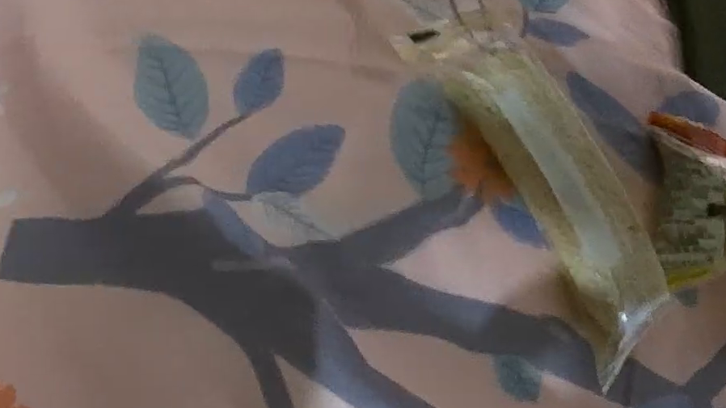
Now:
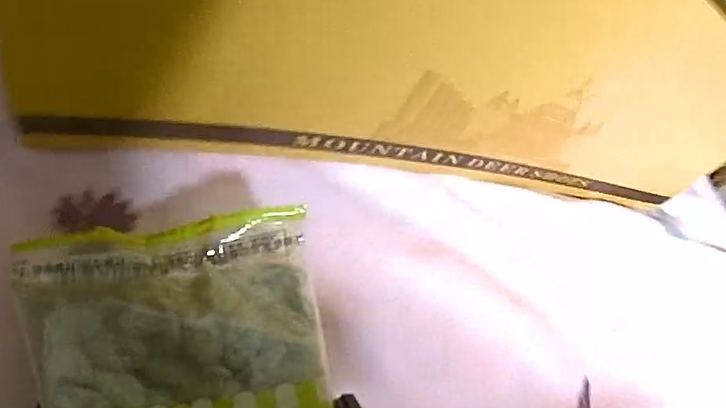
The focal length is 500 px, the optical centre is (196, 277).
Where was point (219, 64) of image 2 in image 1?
out of view
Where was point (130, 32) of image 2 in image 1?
out of view
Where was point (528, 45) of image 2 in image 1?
out of view
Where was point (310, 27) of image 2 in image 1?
out of view
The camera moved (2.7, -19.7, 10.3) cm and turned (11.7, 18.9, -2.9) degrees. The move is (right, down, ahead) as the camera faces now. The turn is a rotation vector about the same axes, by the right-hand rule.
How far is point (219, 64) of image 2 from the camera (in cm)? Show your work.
Match in image 1: out of view, so can't triangulate
Depth: about 11.2 cm
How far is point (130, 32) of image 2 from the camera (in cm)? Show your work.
Match in image 1: out of view, so can't triangulate
Depth: about 10.3 cm
